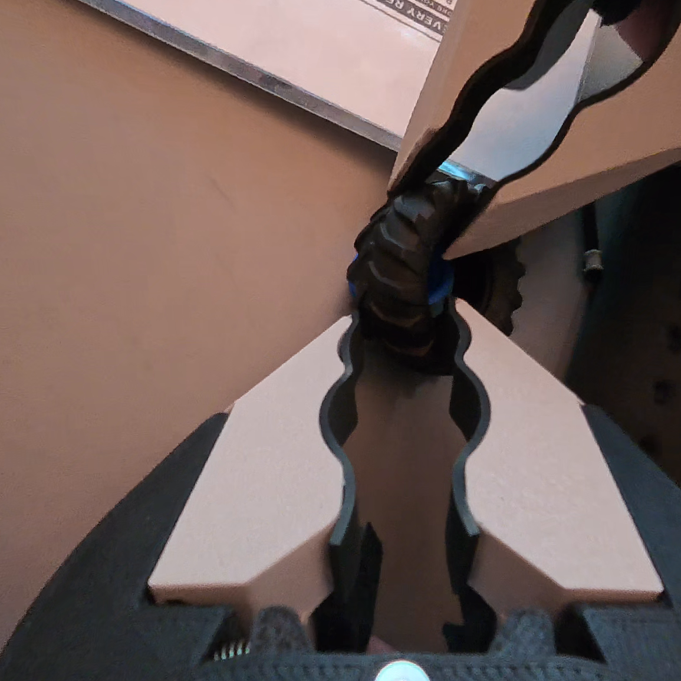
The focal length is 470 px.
Input: From the camera, how far is the spot at pixel x=367, y=25? No need to be exact.
Output: 0.19 m
Input: Depth of the spot at pixel x=25, y=62 from the viewer? No need to be exact.
Output: 0.16 m
Input: Find the depth of the spot at pixel x=631, y=473. No need to be exact.
Output: 0.07 m
Input: What's the distance to the spot at pixel x=390, y=519 from the camera position? No need to be exact.
Output: 0.15 m
Input: please estimate depth for the spot at pixel x=482, y=81
No need to be exact.
Output: 0.12 m
